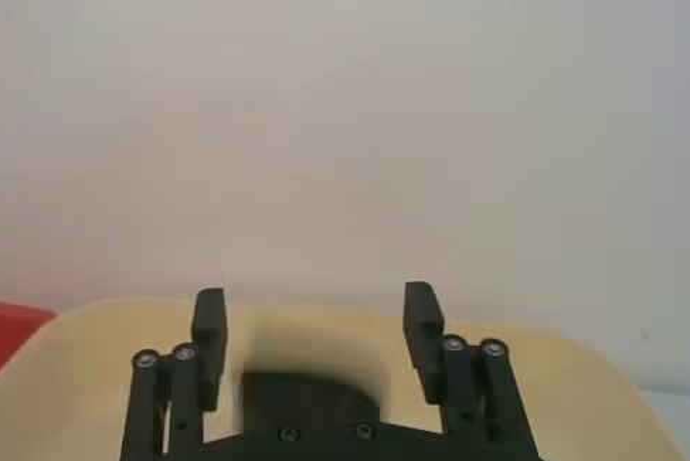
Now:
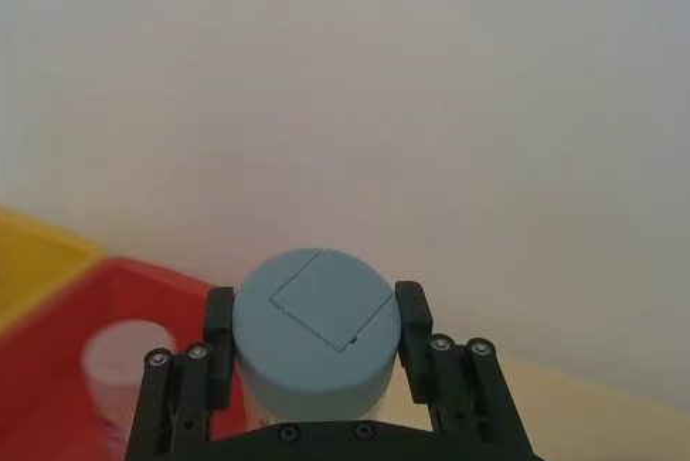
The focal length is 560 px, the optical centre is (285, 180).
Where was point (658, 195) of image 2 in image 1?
[277, 144]
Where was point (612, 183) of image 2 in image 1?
[249, 141]
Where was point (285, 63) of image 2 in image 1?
out of view
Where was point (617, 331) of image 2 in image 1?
[278, 257]
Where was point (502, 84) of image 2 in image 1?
[161, 74]
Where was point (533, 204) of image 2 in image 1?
[202, 167]
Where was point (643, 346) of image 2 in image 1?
[297, 265]
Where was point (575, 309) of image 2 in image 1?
[248, 247]
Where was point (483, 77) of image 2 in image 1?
[147, 70]
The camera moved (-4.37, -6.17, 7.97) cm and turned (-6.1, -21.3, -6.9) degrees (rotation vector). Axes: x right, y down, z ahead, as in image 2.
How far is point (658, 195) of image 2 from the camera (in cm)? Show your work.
In image 1: (277, 144)
Lens distortion: small
Corrected for the turn = (277, 144) rotated by (6.1, 21.3, 6.9) degrees = (504, 91)
Parallax in x = 504 − 658 = -154 px
Pixels from centre = 504 − 285 = 219 px
Depth = (focal length × move right − pixels from centre × move ahead) ÷ parallax = (560 × (-4.37) − 219 × 7.97) ÷ (-154) = (-2447.2 − 1745.43) ÷ (-154) = -4192.63 ÷ (-154) = 27.2 cm
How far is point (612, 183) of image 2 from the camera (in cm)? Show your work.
In image 1: (249, 141)
Lens distortion: small
Corrected for the turn = (249, 141) rotated by (6.1, 21.3, 6.9) degrees = (473, 85)
Parallax in x = 473 − 612 = -139 px
Pixels from centre = 473 − 285 = 188 px
Depth = (focal length × move right − pixels from centre × move ahead) ÷ parallax = (560 × (-4.37) − 188 × 7.97) ÷ (-139) = (-2447.2 − 1498.36) ÷ (-139) = -3945.56 ÷ (-139) = 28.4 cm
